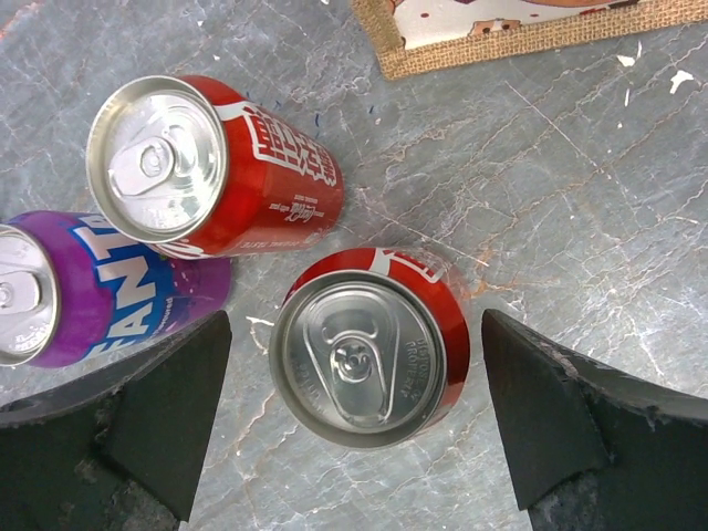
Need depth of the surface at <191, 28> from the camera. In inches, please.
10.2 inches
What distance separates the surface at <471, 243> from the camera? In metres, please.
0.226 metres
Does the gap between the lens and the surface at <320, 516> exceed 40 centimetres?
no
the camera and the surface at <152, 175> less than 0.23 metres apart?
yes
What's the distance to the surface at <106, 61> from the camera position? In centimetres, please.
27.7 centimetres
